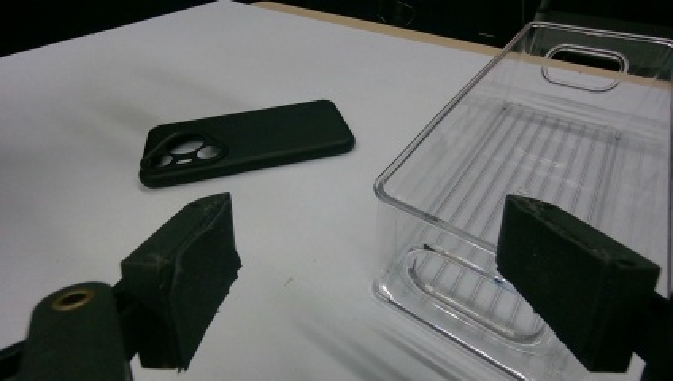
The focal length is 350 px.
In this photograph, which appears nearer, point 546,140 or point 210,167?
point 210,167

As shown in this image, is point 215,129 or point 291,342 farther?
point 215,129

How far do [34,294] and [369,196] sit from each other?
0.667 feet

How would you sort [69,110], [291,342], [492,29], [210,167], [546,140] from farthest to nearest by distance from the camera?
[492,29] > [69,110] > [546,140] > [210,167] > [291,342]

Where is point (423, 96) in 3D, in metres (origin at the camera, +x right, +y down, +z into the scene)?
(0.089, -0.096, 0.347)

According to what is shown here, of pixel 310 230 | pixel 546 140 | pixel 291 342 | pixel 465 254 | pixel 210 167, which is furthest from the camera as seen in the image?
pixel 546 140

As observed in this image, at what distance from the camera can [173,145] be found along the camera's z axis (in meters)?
0.279

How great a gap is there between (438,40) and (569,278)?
20.45 inches

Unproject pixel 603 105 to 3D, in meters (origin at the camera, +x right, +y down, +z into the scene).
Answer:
(0.225, -0.071, 0.285)

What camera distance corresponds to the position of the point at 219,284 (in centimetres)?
7.8

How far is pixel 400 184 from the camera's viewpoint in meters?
0.161

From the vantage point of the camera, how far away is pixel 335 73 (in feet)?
1.277

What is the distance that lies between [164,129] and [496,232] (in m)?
0.271

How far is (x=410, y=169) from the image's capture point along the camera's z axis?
16.3cm

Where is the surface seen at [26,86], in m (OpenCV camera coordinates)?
(-0.340, -0.115, 0.376)

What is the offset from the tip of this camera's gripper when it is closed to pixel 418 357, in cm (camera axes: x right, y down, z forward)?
(3.0, 6.9, 4.7)

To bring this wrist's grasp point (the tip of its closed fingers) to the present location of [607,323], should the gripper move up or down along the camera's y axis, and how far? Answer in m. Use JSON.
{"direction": "down", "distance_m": 0.018}

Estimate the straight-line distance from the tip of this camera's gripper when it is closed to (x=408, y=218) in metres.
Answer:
0.027

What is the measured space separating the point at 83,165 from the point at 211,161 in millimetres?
110

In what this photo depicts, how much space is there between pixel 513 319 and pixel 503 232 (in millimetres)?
98

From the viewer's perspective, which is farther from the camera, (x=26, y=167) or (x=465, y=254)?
(x=26, y=167)

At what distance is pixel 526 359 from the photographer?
15.5cm

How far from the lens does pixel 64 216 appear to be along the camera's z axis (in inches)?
9.10

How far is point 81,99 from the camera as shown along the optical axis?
355mm

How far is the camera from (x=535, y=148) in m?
0.273

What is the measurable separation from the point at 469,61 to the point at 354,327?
358mm

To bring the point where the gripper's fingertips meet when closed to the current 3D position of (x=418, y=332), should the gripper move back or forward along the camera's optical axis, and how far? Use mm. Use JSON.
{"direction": "forward", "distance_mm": 56}
